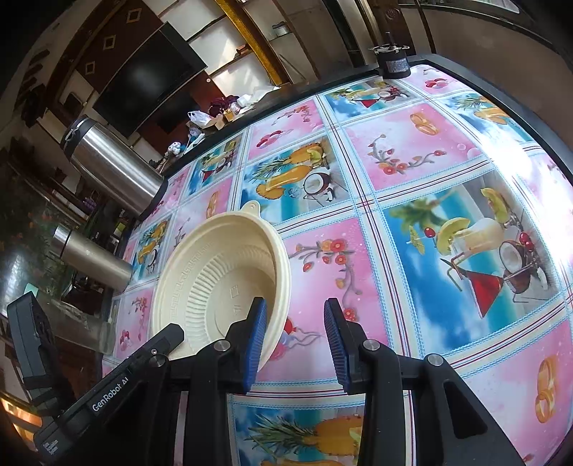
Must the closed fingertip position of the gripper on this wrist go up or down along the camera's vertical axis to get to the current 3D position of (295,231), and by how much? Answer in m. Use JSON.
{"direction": "up", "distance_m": 0.051}

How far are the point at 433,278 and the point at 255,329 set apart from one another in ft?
0.40

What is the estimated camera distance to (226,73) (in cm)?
156.5

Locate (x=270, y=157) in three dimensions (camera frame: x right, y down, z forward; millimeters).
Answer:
(-31, -125, 289)

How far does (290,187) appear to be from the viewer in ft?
0.78

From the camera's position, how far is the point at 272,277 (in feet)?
0.59

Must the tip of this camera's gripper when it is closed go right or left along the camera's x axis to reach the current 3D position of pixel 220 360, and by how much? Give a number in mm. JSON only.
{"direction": "left", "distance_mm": 27}

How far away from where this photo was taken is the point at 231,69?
5.046 ft

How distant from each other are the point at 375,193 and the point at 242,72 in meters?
2.21

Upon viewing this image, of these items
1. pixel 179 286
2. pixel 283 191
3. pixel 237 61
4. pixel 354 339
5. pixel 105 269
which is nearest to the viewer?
pixel 354 339

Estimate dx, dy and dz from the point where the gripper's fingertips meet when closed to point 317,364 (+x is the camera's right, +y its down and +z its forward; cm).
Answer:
(1.6, 4.5, 0.8)

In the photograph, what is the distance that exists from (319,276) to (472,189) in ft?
0.51

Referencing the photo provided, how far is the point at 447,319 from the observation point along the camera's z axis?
0.11 metres

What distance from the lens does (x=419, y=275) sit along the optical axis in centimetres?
13.5

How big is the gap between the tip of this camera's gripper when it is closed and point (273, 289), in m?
0.05

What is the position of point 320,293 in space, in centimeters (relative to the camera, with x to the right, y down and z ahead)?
(2.1, 3.5, 16.3)

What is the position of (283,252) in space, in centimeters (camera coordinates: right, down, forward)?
(-0.5, 0.3, 12.9)

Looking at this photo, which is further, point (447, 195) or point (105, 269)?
point (105, 269)

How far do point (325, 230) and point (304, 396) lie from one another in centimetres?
13.4

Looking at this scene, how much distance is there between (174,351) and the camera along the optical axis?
0.15 m

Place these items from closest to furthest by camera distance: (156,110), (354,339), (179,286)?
1. (354,339)
2. (179,286)
3. (156,110)

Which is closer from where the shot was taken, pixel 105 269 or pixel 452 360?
pixel 452 360

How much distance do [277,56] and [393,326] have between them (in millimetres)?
2187

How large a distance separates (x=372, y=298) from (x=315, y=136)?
0.738 feet

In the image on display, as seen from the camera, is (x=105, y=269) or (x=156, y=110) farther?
(x=156, y=110)

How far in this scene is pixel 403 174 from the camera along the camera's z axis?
180 mm

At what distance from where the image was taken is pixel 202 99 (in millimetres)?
1723
